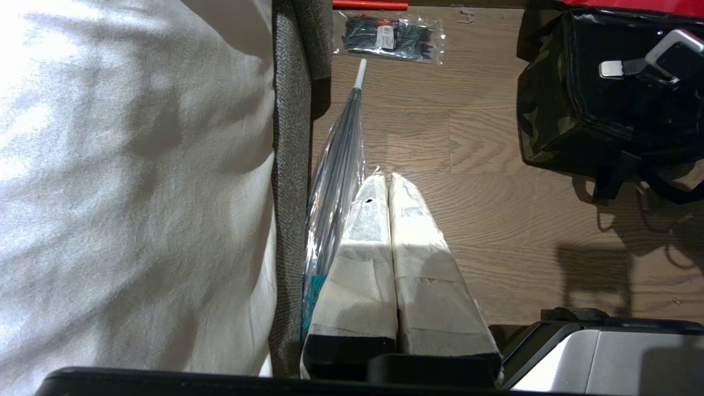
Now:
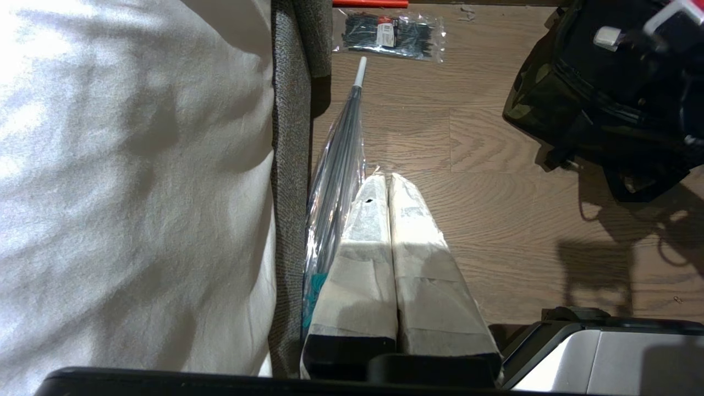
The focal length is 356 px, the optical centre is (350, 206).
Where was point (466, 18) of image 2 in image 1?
[465, 21]
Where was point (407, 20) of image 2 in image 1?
[407, 22]
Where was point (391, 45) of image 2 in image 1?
[391, 47]
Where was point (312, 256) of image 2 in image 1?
[312, 257]
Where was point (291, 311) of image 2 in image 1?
[291, 312]
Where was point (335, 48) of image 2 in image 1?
[335, 50]
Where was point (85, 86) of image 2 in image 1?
[91, 88]
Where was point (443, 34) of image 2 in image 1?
[443, 36]
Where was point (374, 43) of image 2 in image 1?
[374, 45]
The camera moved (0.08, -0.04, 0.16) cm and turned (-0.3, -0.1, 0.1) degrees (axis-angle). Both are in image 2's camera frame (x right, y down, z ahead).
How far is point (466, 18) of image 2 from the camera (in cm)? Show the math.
In image 1: (465, 21)
Lens distortion: small
Without the rotation = (465, 21) rotated by (0.3, 0.1, -0.1) degrees = (466, 18)
Disparity in x = 466 - 466 = 0 px, too small to triangulate
Estimated depth ~ 73.2 cm
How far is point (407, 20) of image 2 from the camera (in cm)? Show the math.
In image 1: (407, 22)
Lens distortion: small
Without the rotation = (407, 22) rotated by (0.3, 0.1, -0.1) degrees = (407, 19)
Disparity in y = 19 - 20 = -1 px, too small to triangulate
Estimated depth ~ 73.1 cm
